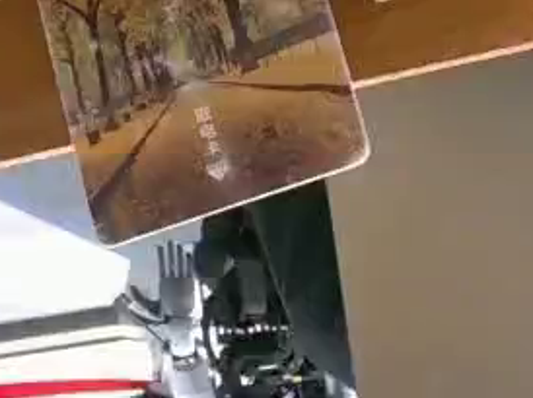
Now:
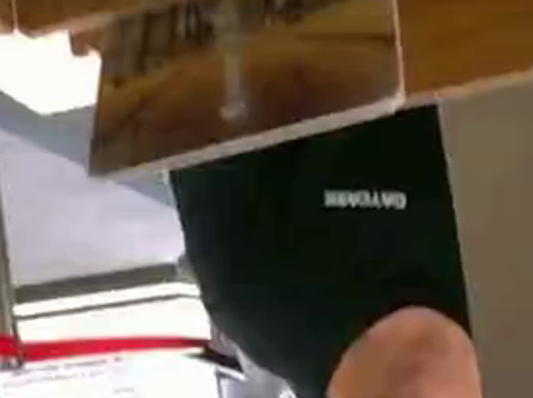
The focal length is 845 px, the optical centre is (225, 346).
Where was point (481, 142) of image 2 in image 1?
[362, 182]
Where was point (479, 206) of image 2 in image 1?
[360, 243]
